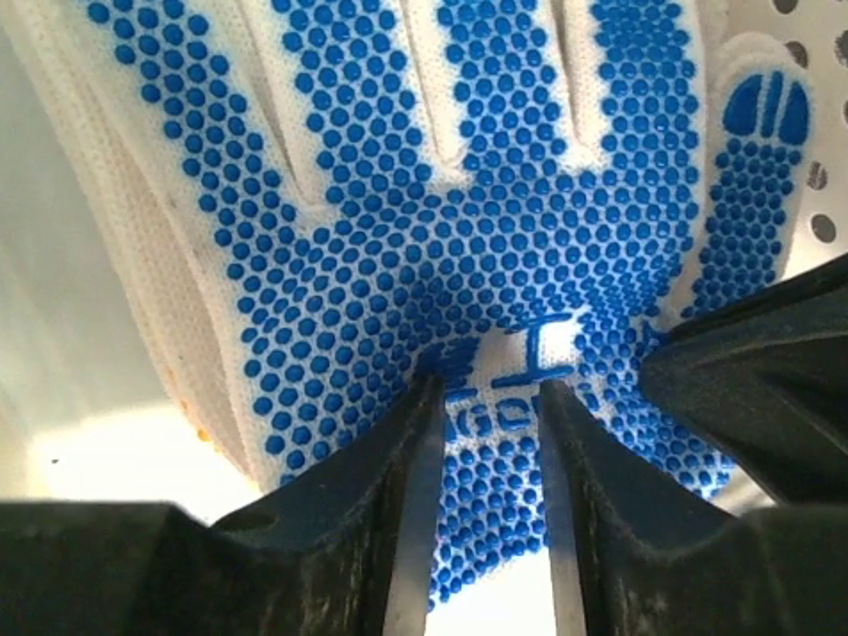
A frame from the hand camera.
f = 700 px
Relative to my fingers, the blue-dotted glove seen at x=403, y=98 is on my left.
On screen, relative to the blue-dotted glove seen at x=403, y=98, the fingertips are lower.
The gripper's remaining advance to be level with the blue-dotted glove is 3.1 cm.
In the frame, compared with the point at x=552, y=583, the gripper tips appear higher.
